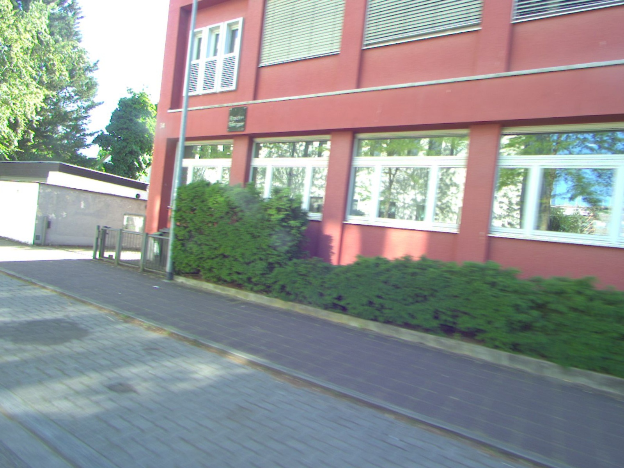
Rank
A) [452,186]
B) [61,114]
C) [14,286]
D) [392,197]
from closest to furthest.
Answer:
1. [14,286]
2. [392,197]
3. [452,186]
4. [61,114]

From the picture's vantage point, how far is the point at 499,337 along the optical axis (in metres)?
5.09

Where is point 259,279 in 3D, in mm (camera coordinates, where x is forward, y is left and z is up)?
(7434, 1004, -851)

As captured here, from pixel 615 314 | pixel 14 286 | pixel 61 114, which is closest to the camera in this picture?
pixel 615 314

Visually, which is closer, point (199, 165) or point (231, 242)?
point (231, 242)

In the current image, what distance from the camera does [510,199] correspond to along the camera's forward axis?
456 inches

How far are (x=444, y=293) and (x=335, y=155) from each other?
428 centimetres

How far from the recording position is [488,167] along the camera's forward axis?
6862mm

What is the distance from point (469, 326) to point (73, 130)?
26.5 meters

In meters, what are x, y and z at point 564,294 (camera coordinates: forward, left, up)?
(4.96, -3.35, -0.77)

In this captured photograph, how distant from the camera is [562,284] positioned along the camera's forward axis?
513 cm

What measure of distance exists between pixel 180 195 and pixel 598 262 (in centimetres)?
797

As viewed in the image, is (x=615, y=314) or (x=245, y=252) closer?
(x=615, y=314)

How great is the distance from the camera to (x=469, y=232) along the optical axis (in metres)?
6.92

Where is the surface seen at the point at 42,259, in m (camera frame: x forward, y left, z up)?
(9.85, 6.70, -0.63)

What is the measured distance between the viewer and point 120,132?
27.5 metres

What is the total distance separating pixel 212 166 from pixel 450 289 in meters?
7.79

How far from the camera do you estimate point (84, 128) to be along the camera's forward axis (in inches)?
1085

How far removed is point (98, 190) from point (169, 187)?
20.8ft

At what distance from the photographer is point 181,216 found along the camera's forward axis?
8495 millimetres

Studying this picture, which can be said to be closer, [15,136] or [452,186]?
[452,186]

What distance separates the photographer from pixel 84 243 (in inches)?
542

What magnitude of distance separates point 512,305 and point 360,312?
7.39ft
